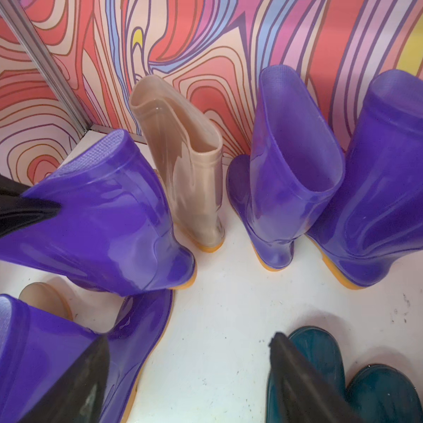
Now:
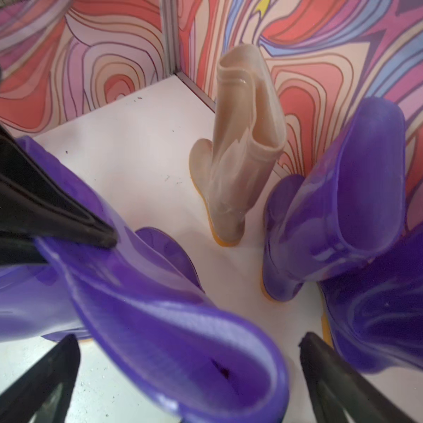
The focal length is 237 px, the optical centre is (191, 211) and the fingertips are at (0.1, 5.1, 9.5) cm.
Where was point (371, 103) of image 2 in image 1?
[267, 73]
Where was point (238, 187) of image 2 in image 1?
[201, 195]
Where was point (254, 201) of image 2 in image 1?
[220, 199]
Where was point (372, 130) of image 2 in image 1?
[278, 91]
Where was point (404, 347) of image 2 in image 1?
[394, 241]
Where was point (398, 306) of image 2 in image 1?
[373, 212]
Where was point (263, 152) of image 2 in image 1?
[208, 157]
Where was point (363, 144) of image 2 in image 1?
[278, 106]
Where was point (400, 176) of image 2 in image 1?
[318, 116]
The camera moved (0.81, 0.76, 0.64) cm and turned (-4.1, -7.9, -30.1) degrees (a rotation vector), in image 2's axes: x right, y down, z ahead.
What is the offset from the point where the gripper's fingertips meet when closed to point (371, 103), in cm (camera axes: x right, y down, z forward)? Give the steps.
In image 1: (267, 73)
Lens distortion: small
Corrected for the turn = (267, 73) rotated by (4.1, 7.9, 30.1) degrees = (380, 112)
Shift in x = 380 - 371 = 9 px, too small to triangulate
Depth by eye ≈ 23.3 cm
Right of the camera ≈ 17.8 cm
Down from the camera ≈ -9.9 cm
Offset = (right, down, depth) - fingertips = (17.8, -9.9, 23.3) - (0.1, 5.1, 9.5) = (17.7, -15.0, 13.8) cm
Is that point where the fingertips would close? no
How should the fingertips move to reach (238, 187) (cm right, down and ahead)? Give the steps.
In image 1: (201, 195)
Lens distortion: small
Corrected for the turn = (201, 195) rotated by (4.1, 7.9, 30.1) degrees = (244, 194)
Shift in y = 194 - 187 = 7 px, too small to triangulate
Depth by eye ≈ 28.7 cm
Right of the camera ≈ 5.6 cm
Down from the camera ≈ -2.7 cm
Offset = (right, down, depth) - fingertips = (5.6, -2.7, 28.7) - (0.1, 5.1, 9.5) = (5.5, -7.8, 19.2) cm
Is that point where the fingertips would close? no
